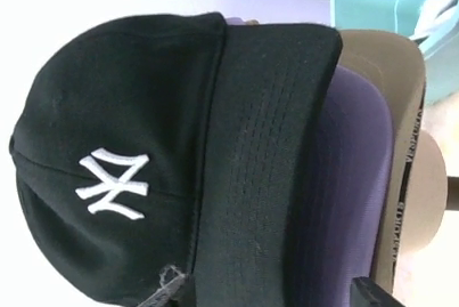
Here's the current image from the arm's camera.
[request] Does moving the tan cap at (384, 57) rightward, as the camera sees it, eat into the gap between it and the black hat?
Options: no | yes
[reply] no
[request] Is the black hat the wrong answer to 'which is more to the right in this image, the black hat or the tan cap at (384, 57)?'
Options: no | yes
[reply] yes
